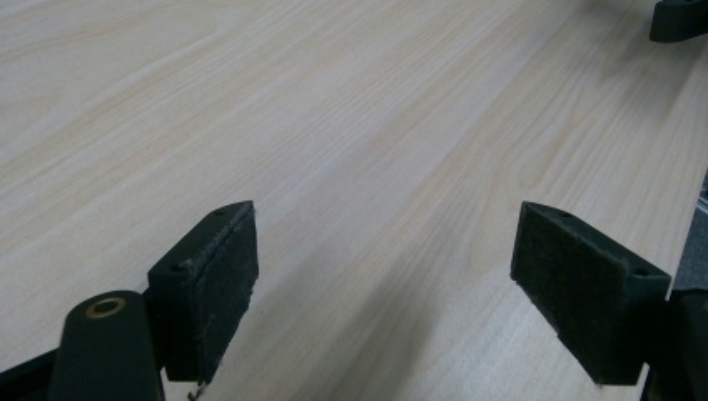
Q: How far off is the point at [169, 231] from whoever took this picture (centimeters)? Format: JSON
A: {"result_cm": 13.1}
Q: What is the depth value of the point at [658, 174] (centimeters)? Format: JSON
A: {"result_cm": 17.7}
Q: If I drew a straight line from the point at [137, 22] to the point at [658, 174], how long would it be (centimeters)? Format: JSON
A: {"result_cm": 26.9}
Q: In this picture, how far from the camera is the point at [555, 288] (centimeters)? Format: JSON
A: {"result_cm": 8.2}
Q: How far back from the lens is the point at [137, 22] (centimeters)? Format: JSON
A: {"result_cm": 17.8}
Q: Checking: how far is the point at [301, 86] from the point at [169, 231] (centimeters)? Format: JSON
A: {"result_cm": 8.8}
